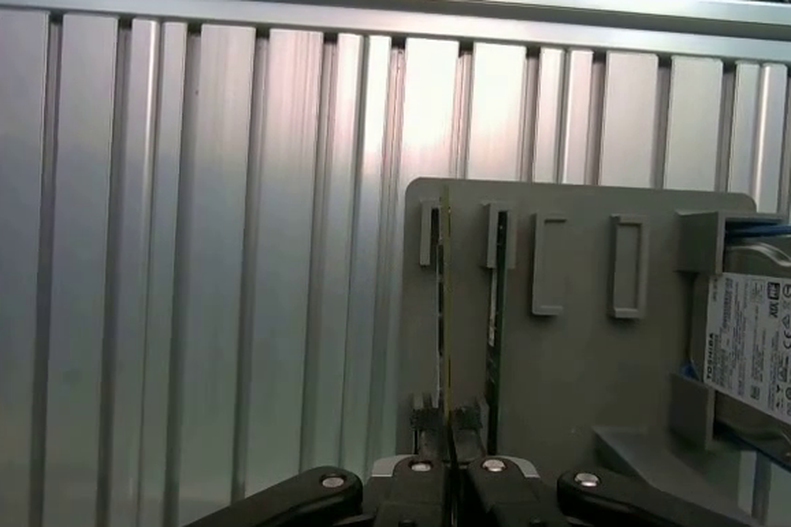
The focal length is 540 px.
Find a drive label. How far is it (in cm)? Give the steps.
Position in the image: (756, 315)
Endpoints: (753, 405), (760, 277)
Size in pixels = sqrt((760 - 753)^2 + (405 - 277)^2) = 128 px
True size: about 6.1 cm
Distance = focal length * true size / size in pixels = 540 * 6.1 / 128 = 25.7 cm
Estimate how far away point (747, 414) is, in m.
0.258
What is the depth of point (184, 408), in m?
0.317
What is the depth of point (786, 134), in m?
0.326
